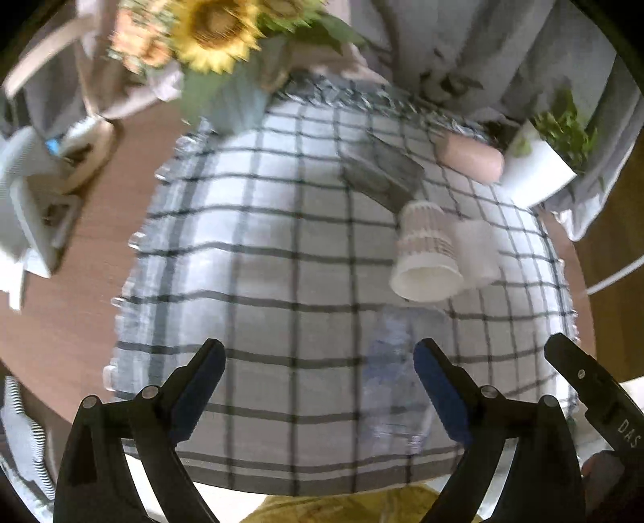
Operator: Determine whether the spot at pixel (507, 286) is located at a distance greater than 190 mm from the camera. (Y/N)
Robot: Y.
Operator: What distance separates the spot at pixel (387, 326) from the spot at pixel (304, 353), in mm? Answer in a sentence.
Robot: The direct distance between the spot at pixel (387, 326) and the spot at pixel (304, 353) works out to 86 mm.
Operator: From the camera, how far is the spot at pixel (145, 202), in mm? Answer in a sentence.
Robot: Measured from the camera, the spot at pixel (145, 202) is 257 mm away.
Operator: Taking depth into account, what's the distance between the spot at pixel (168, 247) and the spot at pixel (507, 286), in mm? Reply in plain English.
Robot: Straight-line distance, the spot at pixel (168, 247) to the spot at pixel (507, 286): 444 mm.
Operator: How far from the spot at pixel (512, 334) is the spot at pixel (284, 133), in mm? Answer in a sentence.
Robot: The spot at pixel (512, 334) lies at a distance from the spot at pixel (284, 133) of about 438 mm.
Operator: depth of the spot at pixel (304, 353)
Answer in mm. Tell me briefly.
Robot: The spot at pixel (304, 353) sits 218 mm from the camera.
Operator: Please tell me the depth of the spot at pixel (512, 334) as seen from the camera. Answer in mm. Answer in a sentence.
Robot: Looking through the camera, the spot at pixel (512, 334) is about 254 mm away.
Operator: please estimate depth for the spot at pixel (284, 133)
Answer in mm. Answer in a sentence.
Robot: The spot at pixel (284, 133) appears at a camera distance of 328 mm.
